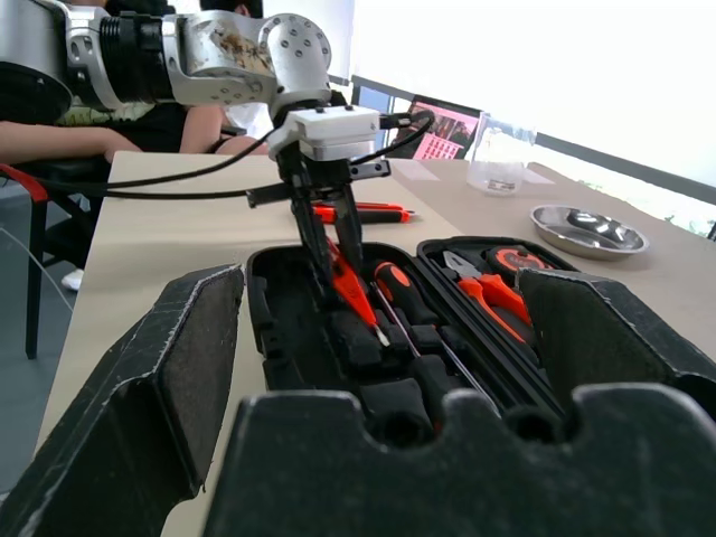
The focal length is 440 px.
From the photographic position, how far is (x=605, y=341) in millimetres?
70

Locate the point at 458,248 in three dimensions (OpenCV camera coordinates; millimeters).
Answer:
(102, -16, 435)

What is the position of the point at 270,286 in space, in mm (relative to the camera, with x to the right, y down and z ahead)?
(-66, 17, 345)

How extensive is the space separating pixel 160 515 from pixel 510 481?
5.1 cm

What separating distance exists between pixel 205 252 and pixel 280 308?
0.382 feet

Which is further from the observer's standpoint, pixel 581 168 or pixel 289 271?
pixel 581 168

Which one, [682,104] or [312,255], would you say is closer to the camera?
[312,255]

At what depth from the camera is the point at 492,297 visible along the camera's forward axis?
35.3 cm

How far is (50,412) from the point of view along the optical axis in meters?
0.228

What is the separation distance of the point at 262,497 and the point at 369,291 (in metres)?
0.310

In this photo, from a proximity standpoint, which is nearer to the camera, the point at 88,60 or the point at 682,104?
the point at 88,60

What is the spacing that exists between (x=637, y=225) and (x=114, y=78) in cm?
68.1

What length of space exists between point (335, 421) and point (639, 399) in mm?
34

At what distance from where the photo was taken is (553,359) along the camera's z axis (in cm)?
8.7

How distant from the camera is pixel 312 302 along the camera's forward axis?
1.105 ft

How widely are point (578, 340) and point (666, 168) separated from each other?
91.0 cm

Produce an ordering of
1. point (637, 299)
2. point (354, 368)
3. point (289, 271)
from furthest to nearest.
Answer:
point (289, 271) → point (354, 368) → point (637, 299)

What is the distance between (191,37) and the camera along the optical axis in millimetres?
295

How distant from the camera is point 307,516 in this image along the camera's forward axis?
4.0 centimetres

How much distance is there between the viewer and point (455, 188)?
701 millimetres

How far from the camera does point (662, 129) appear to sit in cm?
79.5

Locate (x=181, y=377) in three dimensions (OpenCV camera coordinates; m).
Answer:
(-0.025, 0.016, 0.063)

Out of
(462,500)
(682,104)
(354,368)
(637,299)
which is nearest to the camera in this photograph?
(462,500)
